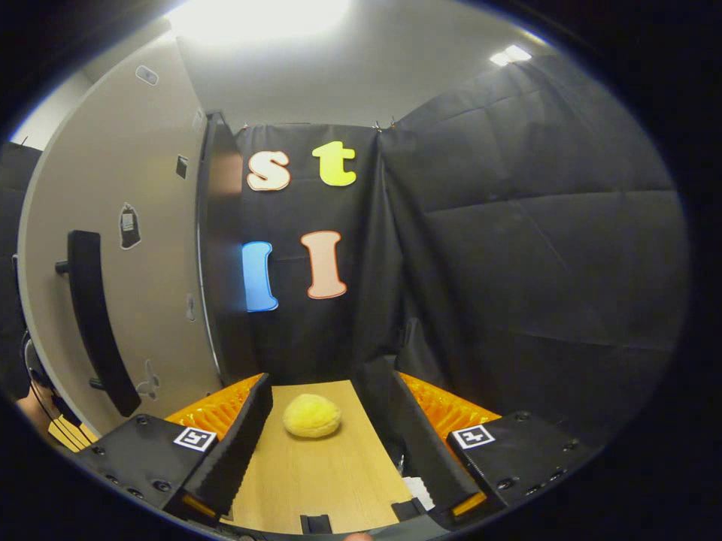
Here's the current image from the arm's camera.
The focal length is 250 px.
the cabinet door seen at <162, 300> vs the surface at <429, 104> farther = The surface at <429, 104>.
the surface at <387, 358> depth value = 99.5 cm.
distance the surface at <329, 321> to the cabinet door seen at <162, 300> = 79.6 cm.
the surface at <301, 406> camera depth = 53.8 cm.
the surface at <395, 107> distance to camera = 114.3 cm.
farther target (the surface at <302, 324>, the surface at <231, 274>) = The surface at <302, 324>.
